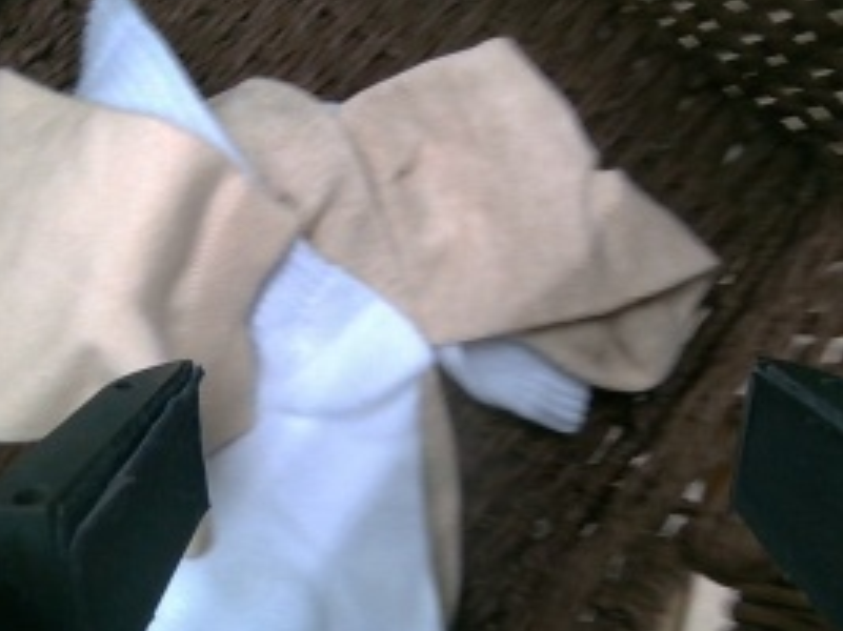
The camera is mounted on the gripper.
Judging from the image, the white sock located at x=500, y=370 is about 47 mm long.
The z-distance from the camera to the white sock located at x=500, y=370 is 202 mm.
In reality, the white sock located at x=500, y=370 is 19 mm wide.
